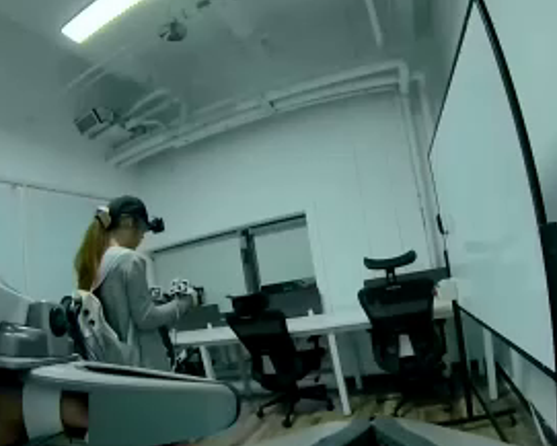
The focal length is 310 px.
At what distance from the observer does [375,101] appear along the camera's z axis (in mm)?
2984

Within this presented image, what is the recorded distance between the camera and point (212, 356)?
11.169 ft

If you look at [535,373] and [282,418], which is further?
[282,418]

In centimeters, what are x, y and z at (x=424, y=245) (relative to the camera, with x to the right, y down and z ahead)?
(130.9, 19.1, 259.7)

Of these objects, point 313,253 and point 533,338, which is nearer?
point 533,338

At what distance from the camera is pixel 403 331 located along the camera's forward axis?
1925mm

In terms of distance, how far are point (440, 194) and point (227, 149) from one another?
107.96 inches

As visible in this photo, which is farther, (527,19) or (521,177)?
(527,19)

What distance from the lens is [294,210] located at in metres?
3.235

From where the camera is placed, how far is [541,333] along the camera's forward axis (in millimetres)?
468

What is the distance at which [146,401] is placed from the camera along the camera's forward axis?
14.3 cm

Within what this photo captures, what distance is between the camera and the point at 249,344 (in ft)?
7.738

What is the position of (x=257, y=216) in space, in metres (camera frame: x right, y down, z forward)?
(-0.224, -0.067, 3.445)

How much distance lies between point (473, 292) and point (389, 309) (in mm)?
928

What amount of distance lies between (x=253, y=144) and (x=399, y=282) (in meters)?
2.358

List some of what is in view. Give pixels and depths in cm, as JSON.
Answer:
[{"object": "whiteboard", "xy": [490, 218], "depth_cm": 75.5}]

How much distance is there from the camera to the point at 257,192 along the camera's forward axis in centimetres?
347.8

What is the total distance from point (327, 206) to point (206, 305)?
1.861m
